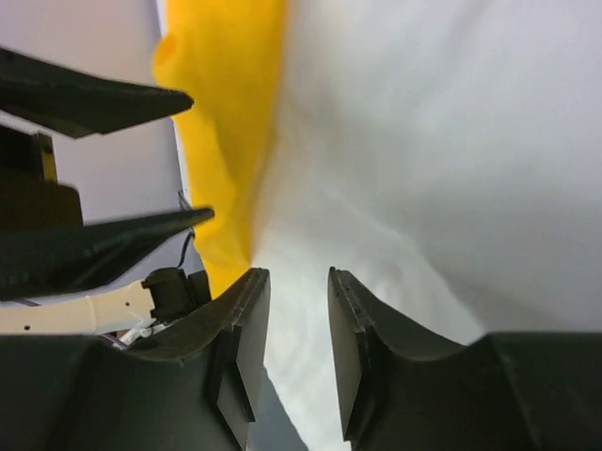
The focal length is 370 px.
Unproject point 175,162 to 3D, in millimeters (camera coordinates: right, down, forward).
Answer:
(-270, -136, 807)

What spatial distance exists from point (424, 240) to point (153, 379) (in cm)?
12.0

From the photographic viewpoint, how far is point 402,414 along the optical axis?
55 mm

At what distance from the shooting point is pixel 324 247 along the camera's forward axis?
205 millimetres

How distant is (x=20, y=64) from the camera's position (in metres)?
0.15

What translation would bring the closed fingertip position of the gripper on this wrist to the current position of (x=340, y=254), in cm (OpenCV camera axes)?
(2.5, -0.3, 4.5)

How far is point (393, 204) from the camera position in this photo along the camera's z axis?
0.15m

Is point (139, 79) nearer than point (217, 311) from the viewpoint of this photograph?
No

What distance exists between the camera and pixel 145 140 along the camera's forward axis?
0.75 meters

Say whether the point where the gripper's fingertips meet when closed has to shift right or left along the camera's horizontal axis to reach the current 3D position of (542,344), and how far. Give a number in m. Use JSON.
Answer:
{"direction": "right", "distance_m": 0.024}

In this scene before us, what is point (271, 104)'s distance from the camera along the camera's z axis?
0.21 meters

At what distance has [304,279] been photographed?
0.23 meters

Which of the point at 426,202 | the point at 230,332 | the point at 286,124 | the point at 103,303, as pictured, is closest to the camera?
the point at 230,332

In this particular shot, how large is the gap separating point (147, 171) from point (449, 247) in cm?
76.3

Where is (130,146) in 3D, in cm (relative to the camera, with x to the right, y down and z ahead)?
(-33.9, -15.7, 74.0)

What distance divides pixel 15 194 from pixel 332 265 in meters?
0.16

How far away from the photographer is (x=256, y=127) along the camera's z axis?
225mm

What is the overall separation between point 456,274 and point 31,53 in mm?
729

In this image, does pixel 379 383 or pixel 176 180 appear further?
pixel 176 180

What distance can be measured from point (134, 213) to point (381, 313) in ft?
2.71

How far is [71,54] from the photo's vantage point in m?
0.62

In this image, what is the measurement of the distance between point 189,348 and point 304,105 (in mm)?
144

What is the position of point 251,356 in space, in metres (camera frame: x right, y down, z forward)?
(-0.013, 0.035, 0.098)

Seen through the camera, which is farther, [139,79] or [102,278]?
[139,79]

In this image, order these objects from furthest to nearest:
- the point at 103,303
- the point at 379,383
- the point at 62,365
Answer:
the point at 103,303, the point at 379,383, the point at 62,365

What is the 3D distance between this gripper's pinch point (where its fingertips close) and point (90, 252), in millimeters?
84

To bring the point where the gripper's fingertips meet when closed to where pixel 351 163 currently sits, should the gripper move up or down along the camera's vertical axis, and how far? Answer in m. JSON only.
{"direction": "up", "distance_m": 0.046}
